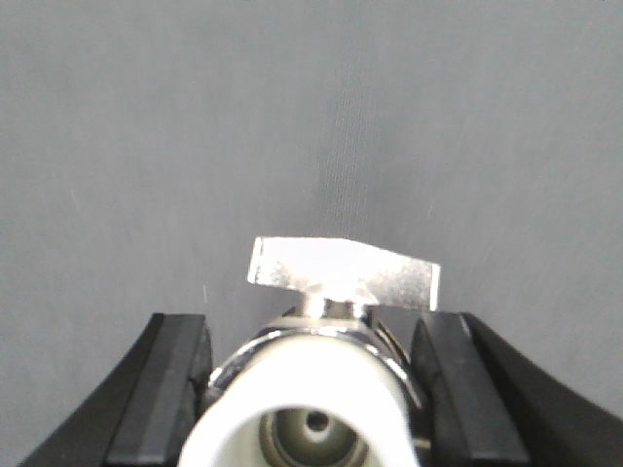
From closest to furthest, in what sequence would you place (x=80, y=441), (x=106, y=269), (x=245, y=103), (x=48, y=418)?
(x=80, y=441) → (x=48, y=418) → (x=106, y=269) → (x=245, y=103)

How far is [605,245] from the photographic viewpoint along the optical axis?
362 millimetres

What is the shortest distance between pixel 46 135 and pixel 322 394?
399mm

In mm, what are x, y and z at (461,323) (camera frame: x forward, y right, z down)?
(107, 33, 23)

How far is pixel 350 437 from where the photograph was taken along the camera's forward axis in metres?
0.114

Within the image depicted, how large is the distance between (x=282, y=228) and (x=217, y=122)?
11.4cm

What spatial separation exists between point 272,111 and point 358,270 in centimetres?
30.7

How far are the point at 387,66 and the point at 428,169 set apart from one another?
0.363ft

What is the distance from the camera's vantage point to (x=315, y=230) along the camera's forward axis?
367mm

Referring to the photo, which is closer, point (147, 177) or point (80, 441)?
point (80, 441)

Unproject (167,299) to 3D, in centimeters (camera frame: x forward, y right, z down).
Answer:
(34.4, -10.2, 5.8)

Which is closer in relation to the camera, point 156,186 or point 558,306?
point 558,306

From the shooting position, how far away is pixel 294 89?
424 mm

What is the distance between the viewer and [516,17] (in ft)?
1.517

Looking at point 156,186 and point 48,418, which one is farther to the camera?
point 156,186

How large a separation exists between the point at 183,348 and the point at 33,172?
35.4 centimetres

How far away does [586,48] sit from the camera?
44.7 centimetres

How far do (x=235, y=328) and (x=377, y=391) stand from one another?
0.260 meters

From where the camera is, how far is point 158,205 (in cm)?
37.5

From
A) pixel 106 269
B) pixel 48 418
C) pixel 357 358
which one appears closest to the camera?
pixel 357 358

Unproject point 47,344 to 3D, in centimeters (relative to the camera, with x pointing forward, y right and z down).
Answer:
(33.0, -17.9, 8.6)

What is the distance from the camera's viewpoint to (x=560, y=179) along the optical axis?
1.270 ft

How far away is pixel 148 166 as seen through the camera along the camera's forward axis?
390 mm
